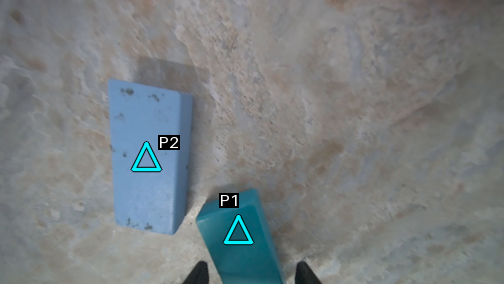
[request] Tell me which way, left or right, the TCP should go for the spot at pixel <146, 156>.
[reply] From what I can see, left.
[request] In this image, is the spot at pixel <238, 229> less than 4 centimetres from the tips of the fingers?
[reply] yes
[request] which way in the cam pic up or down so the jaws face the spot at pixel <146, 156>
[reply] Up, as the camera sees it.
